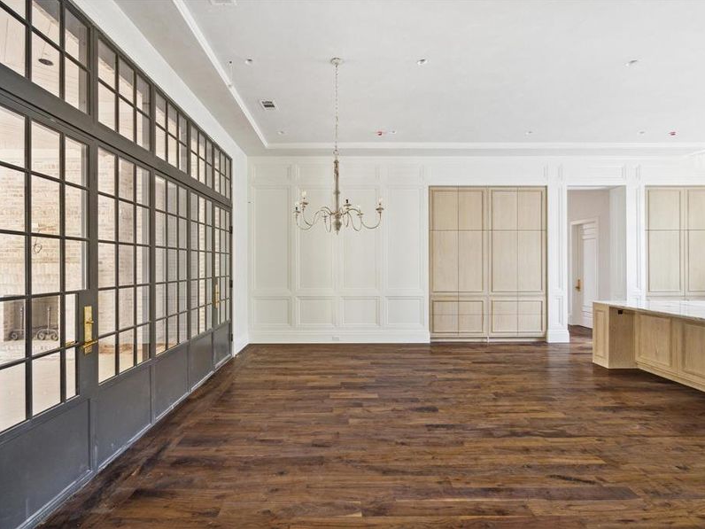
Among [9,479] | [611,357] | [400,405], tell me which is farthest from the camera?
[611,357]

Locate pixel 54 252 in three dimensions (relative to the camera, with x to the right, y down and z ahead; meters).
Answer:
(-1.65, -0.06, 2.16)

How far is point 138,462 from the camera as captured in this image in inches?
106

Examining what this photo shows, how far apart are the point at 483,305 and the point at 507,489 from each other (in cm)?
458

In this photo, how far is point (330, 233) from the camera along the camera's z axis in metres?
6.64

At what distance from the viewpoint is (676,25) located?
3.13m

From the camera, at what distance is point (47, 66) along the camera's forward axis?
2124 mm

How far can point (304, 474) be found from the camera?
252cm

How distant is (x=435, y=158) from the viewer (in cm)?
662

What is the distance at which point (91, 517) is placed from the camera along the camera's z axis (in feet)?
6.93

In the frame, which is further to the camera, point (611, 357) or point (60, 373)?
point (611, 357)

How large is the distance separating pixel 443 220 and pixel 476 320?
182 cm

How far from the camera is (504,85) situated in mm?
4197

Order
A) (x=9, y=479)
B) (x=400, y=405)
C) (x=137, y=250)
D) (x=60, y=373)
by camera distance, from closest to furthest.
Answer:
(x=9, y=479) < (x=60, y=373) < (x=137, y=250) < (x=400, y=405)

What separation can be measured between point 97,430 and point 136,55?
9.03 feet

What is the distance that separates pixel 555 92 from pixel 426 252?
120 inches

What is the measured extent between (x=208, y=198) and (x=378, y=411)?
10.4 feet

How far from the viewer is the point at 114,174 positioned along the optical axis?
276 cm

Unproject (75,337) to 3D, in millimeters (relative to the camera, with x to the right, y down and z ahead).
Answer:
(-1653, 434, 2323)

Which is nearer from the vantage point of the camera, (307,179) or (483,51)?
(483,51)

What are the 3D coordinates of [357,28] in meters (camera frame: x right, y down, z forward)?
(0.04, -1.94, 3.18)

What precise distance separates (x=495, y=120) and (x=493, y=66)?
4.97 feet

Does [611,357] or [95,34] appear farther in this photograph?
[611,357]
